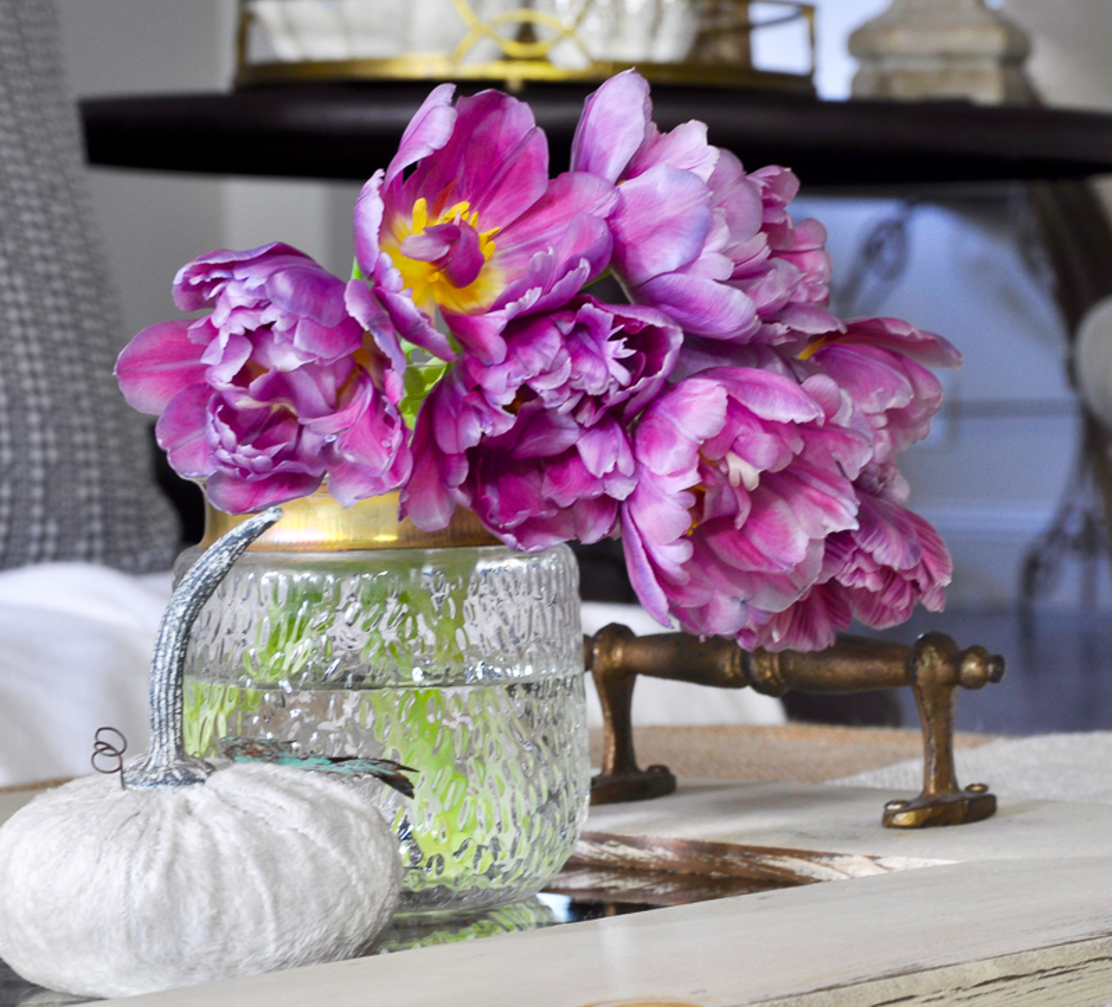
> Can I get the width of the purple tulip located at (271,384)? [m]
0.080 m
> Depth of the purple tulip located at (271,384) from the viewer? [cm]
73.3 cm
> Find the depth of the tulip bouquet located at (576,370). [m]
0.732 m
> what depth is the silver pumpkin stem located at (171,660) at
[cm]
74.2 cm
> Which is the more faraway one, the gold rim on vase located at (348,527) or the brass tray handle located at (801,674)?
the brass tray handle
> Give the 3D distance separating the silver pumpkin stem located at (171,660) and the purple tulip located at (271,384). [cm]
8.2 cm
